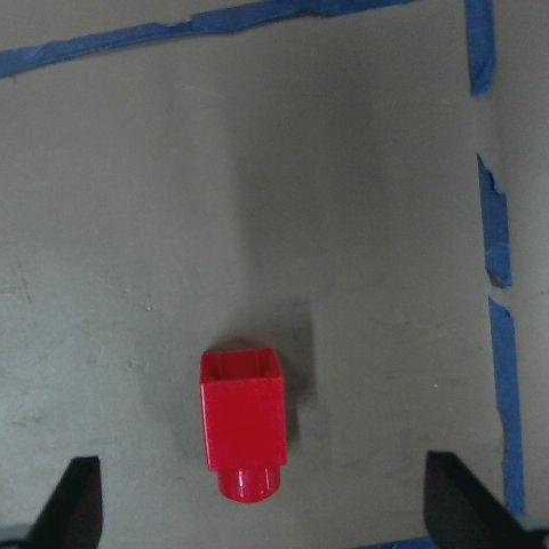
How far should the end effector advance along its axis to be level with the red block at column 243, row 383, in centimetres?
approx. 3.8 centimetres
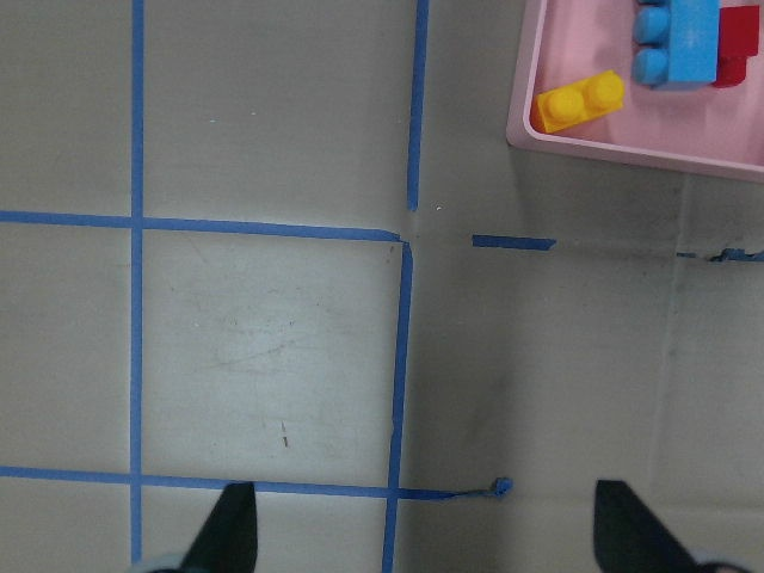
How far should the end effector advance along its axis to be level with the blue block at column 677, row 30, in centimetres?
approx. 30.3 centimetres
